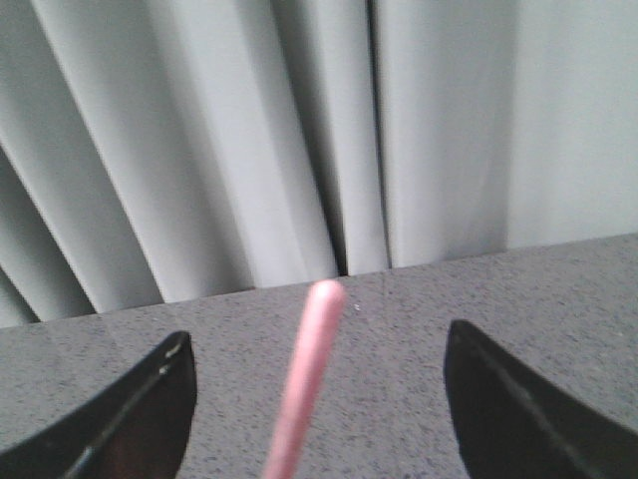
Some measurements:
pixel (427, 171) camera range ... 42.7 cm
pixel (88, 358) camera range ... 46.6 cm
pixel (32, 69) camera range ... 42.7 cm
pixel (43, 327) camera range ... 52.9 cm
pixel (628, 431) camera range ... 6.9 cm
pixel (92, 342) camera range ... 48.4 cm
